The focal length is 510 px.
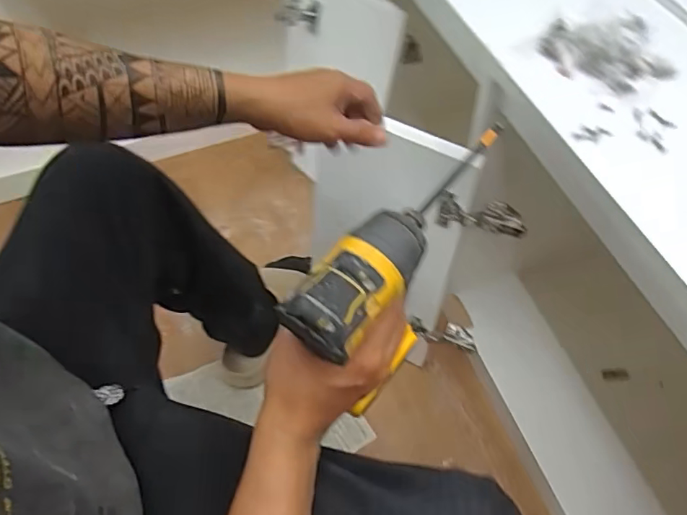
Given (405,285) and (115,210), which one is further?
(115,210)

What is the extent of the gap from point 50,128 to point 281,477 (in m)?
0.335

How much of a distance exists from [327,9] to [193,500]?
35.95 inches

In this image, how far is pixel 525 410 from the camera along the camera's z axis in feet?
3.148

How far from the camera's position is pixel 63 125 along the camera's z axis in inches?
17.77

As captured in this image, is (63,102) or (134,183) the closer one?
(63,102)

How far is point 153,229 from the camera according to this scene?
671 mm

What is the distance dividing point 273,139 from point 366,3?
15.20 inches

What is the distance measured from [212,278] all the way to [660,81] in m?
0.594

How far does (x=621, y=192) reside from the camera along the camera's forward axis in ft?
1.469

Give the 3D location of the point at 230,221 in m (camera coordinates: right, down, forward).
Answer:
(-0.250, -0.079, 1.196)

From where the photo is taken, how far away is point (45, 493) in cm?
31.6

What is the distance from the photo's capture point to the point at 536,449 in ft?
3.026

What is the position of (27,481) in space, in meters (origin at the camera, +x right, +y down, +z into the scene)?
(-0.181, 0.130, 0.307)

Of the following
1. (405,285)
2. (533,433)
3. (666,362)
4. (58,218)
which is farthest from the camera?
(533,433)

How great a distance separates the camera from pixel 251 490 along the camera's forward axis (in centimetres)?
35.7

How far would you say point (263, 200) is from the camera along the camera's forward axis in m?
1.223

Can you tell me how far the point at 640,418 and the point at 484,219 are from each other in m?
0.458

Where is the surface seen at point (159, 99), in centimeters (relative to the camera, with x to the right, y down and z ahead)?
(-15.6, -13.5, 46.6)

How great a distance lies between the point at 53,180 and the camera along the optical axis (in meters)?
0.614

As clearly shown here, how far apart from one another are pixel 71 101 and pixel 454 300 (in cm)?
70.1

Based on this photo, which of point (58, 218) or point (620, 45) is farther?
point (58, 218)

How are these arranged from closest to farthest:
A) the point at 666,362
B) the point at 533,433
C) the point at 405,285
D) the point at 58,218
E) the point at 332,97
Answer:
the point at 405,285 < the point at 332,97 < the point at 58,218 < the point at 666,362 < the point at 533,433
